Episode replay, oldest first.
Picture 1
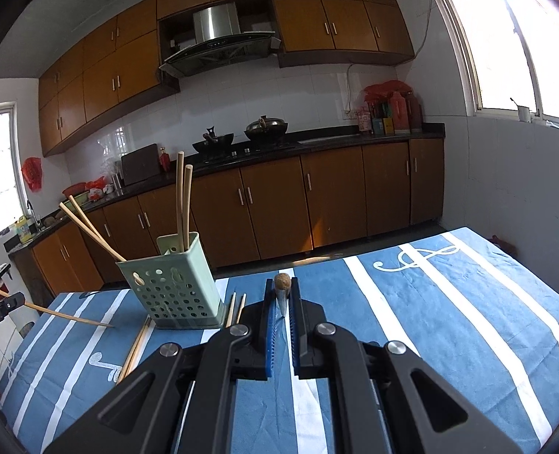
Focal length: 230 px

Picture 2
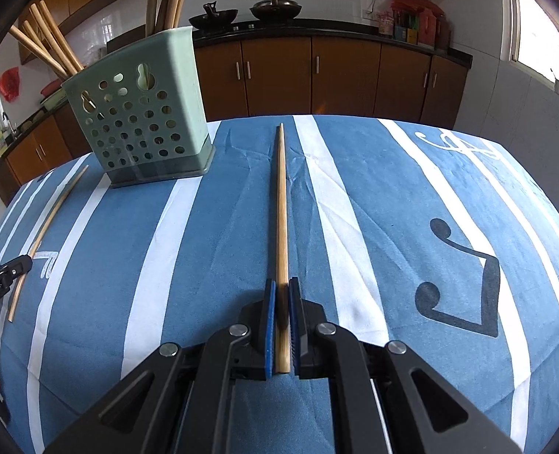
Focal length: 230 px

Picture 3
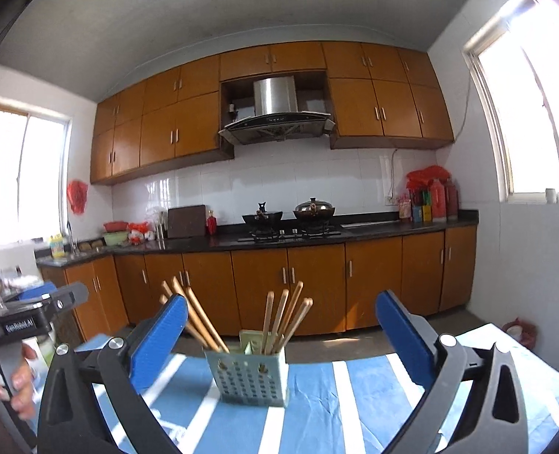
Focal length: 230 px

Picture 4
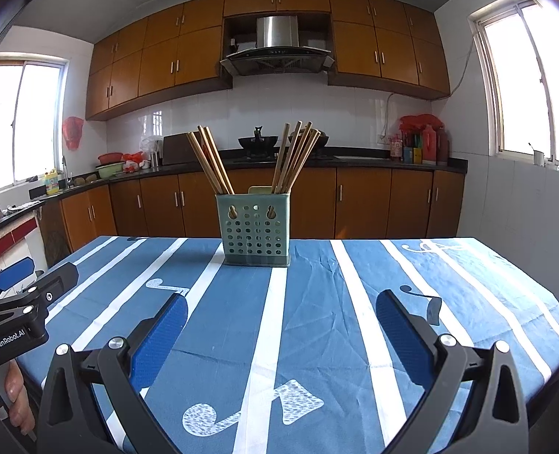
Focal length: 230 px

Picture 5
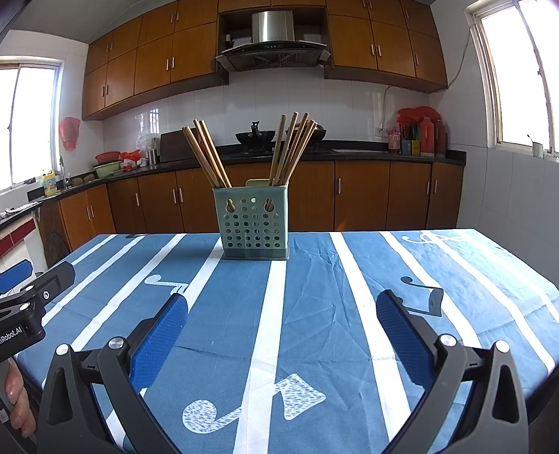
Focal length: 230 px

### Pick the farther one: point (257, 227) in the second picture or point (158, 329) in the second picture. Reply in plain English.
Looking at point (257, 227) in the second picture and point (158, 329) in the second picture, the one further back is point (257, 227) in the second picture.

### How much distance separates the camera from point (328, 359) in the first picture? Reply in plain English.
The depth of point (328, 359) in the first picture is 0.06 m.

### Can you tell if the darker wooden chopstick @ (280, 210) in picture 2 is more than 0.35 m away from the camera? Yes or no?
no

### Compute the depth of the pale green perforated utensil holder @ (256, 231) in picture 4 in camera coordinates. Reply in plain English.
The scene depth at the pale green perforated utensil holder @ (256, 231) in picture 4 is 0.41 m.

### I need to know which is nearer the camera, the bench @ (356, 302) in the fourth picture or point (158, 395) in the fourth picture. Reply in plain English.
Of the bench @ (356, 302) in the fourth picture and point (158, 395) in the fourth picture, the camera is closer to point (158, 395) in the fourth picture.

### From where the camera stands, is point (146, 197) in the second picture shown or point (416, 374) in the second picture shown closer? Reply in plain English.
Between point (146, 197) in the second picture shown and point (416, 374) in the second picture shown, the one that comes first in depth is point (416, 374) in the second picture shown.

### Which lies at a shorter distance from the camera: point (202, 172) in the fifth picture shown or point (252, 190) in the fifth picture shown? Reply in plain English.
Between point (202, 172) in the fifth picture shown and point (252, 190) in the fifth picture shown, the one that comes first in depth is point (252, 190) in the fifth picture shown.

